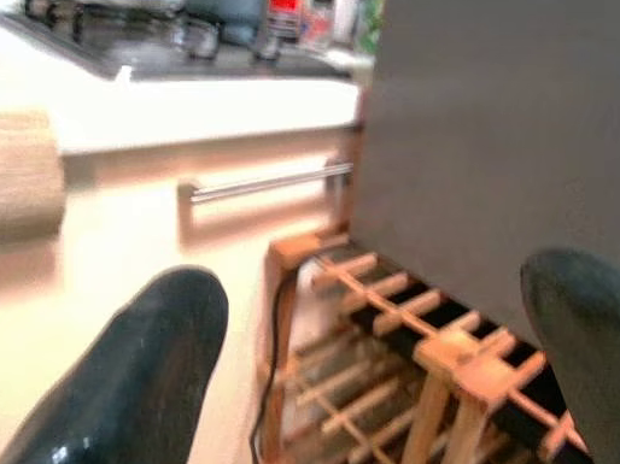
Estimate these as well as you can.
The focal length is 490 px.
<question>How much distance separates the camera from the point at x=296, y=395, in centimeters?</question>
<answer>67</answer>
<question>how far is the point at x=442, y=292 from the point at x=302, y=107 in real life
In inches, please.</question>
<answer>9</answer>
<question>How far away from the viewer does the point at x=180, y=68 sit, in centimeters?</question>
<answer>45</answer>
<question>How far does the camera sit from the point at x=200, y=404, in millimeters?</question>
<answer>91</answer>
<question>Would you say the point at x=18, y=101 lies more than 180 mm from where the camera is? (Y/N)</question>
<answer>Y</answer>
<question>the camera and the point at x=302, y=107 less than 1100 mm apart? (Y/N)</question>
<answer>Y</answer>
